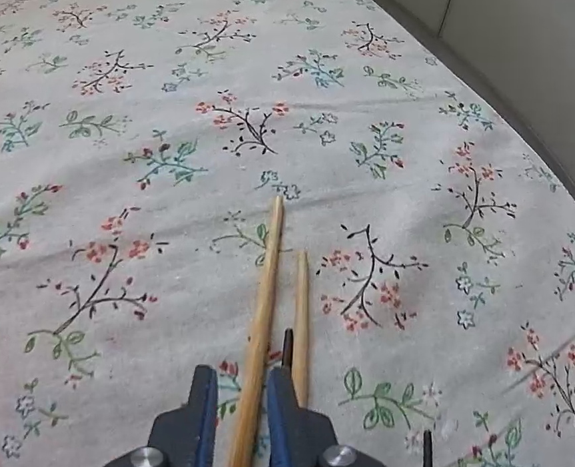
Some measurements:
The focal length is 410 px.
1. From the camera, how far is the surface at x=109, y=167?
196 millimetres, roughly.
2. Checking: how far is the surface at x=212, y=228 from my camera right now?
About 183 millimetres.
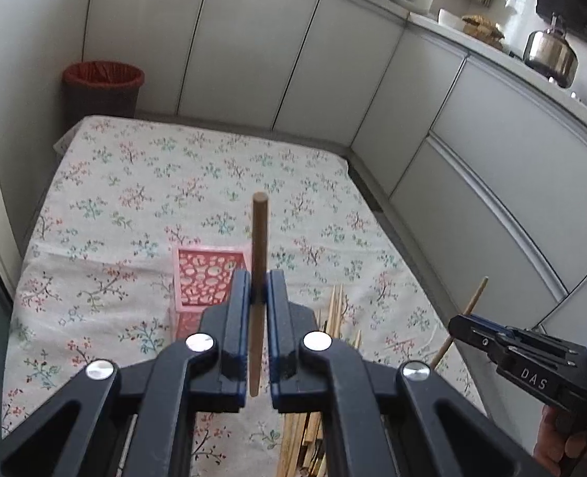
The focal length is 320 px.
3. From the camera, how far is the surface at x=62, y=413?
48 millimetres, roughly.
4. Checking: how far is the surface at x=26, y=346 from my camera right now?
About 230 millimetres.
